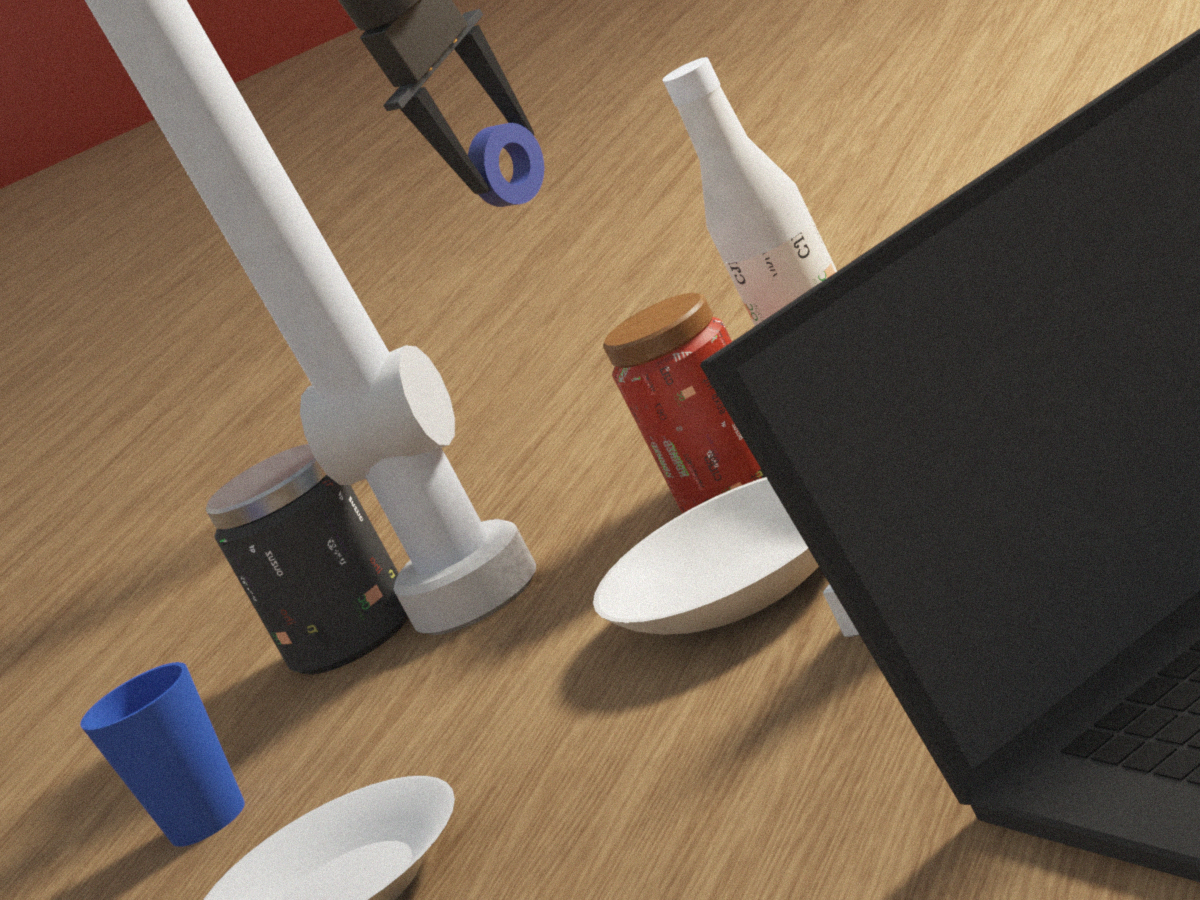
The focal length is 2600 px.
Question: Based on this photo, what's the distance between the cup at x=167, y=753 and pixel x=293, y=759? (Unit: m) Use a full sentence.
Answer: distance from the cup at x=167, y=753 to pixel x=293, y=759 is roughly 0.09 m

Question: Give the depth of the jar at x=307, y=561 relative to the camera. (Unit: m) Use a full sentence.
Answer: From where the picture was taken, the jar at x=307, y=561 is about 1.58 m away.

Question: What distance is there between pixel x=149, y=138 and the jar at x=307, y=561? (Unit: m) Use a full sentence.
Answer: In the real scene, pixel x=149, y=138 and the jar at x=307, y=561 are separated by 3.67 m, point to point.

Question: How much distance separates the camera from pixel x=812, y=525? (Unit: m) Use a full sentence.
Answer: Along the camera's viewing axis, pixel x=812, y=525 is 1.03 m out.

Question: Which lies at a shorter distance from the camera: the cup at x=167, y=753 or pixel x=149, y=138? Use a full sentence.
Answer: Weighing the cup at x=167, y=753 against pixel x=149, y=138 for camera distance, the nearer is the cup at x=167, y=753.

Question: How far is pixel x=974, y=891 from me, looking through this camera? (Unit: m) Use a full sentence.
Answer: Pixel x=974, y=891 has a depth from the camera of 1.01 m.

